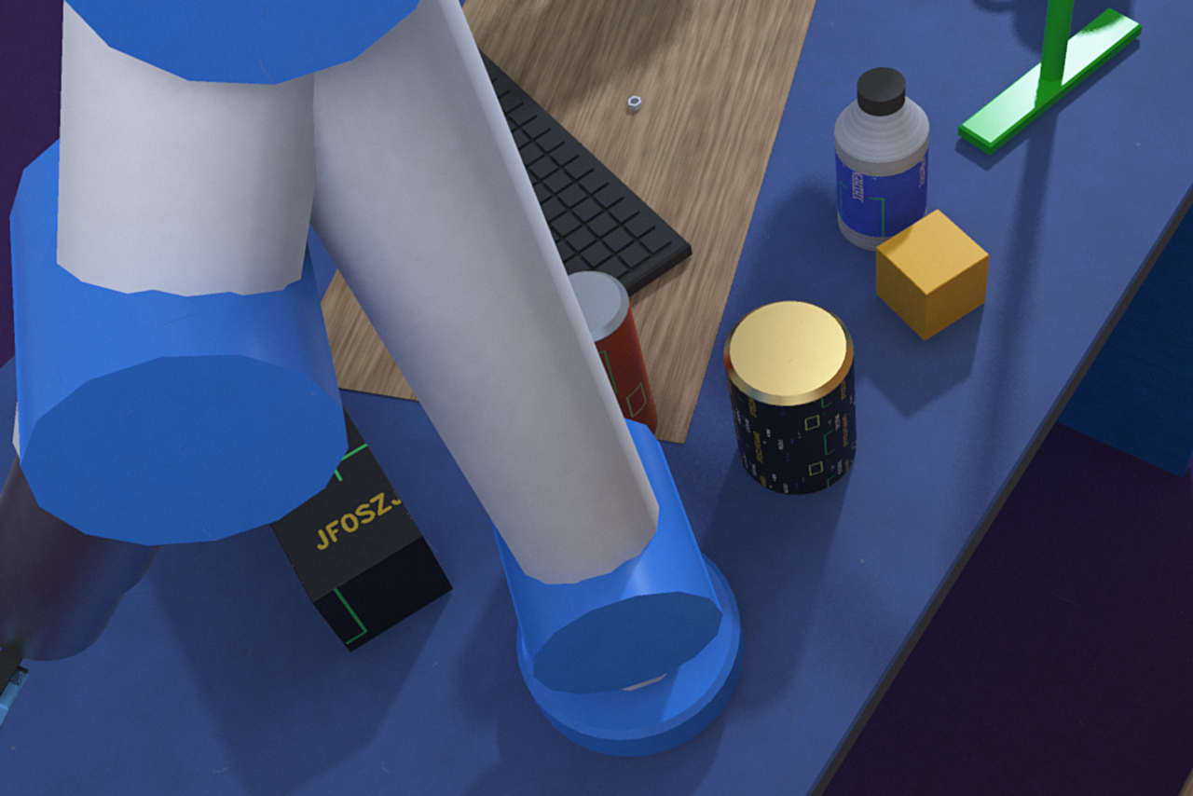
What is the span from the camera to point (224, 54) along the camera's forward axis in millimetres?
365

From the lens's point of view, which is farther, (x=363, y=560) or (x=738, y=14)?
(x=738, y=14)

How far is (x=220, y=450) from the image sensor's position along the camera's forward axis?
17.51 inches

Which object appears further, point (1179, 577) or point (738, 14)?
point (1179, 577)

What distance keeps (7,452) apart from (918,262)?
0.645 metres

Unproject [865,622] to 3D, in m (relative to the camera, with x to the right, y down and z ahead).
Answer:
(0.157, 0.131, 0.823)

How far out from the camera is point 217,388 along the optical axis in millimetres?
421

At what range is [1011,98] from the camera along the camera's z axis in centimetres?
101.0

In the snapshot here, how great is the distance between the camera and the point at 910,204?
937 mm

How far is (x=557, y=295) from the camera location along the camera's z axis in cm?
53.1

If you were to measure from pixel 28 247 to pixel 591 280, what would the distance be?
0.415 meters

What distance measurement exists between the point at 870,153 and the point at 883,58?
207 millimetres

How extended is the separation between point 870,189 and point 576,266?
208 millimetres

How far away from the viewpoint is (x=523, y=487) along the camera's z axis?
597mm

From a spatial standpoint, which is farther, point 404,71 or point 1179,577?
point 1179,577

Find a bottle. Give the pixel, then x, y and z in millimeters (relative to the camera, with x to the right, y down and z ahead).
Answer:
(881,160), at (181, -151, 898)

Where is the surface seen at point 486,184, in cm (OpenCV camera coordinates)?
(-3.6, -7.0, 46.3)

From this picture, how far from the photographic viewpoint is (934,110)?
1034mm
